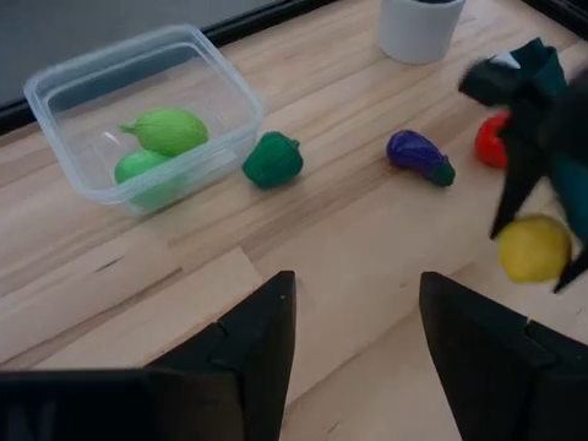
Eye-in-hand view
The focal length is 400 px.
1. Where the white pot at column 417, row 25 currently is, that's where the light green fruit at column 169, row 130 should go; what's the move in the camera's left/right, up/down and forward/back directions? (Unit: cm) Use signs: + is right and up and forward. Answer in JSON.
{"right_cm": 25, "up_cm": 14, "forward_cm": 9}
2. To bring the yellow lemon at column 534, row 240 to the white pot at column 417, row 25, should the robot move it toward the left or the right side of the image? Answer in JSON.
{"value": "left"}
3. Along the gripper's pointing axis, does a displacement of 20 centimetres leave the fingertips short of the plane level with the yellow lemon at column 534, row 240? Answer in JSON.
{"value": false}
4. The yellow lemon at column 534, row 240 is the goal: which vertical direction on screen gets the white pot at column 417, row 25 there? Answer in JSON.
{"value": "down"}
